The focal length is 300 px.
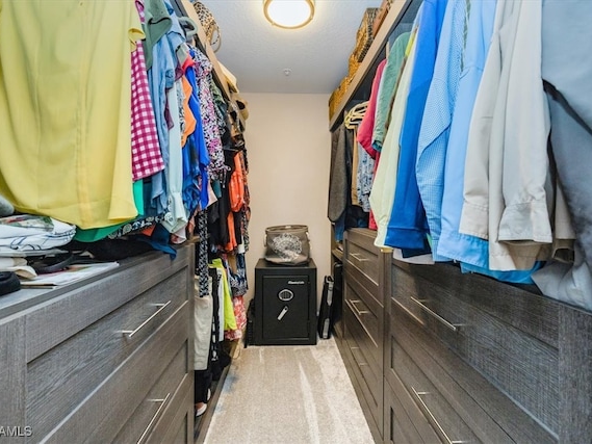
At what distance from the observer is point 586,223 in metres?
0.41

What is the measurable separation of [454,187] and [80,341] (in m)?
0.78

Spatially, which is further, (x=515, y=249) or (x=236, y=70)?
(x=236, y=70)

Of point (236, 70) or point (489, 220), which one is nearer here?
point (489, 220)

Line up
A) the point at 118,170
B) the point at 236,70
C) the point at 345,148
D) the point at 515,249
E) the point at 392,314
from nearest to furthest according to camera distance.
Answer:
1. the point at 515,249
2. the point at 118,170
3. the point at 392,314
4. the point at 345,148
5. the point at 236,70

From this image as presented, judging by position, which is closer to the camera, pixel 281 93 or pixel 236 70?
pixel 236 70

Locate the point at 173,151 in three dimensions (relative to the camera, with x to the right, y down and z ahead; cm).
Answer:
(-35, -20, 83)

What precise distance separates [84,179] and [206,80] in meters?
0.78

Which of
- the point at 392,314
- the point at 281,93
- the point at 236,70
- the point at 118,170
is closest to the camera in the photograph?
the point at 118,170

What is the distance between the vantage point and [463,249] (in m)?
0.57

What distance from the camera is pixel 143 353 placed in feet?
2.63

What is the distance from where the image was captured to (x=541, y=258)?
1.66ft

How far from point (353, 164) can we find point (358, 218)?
0.39 metres

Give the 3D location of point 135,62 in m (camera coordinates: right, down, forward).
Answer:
(-0.39, -0.38, 0.71)

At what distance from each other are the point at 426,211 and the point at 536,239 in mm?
241

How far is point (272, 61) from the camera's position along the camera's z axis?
2.33 m

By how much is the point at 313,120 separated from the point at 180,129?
88.5 inches

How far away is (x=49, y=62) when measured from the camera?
24.8 inches

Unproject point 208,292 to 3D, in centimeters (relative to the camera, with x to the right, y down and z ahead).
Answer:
(-44, 36, 149)

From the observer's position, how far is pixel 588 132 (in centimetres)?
42

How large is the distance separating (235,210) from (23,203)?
1255 mm

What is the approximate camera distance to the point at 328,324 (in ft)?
8.53

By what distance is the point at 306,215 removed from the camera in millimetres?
2943
